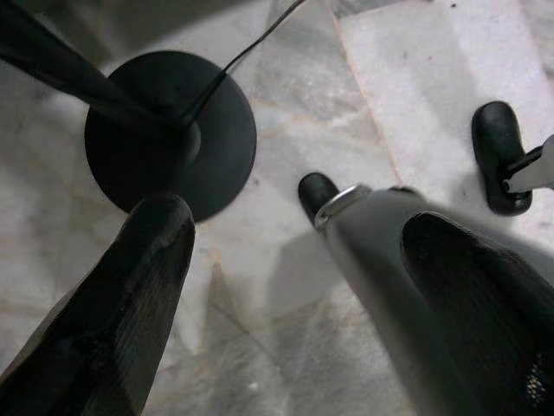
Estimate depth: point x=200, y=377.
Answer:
647 millimeters.
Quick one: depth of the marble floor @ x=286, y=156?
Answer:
605 millimeters.
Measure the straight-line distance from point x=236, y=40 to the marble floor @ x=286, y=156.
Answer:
210 millimeters.
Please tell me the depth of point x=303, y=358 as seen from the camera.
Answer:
635 millimeters.
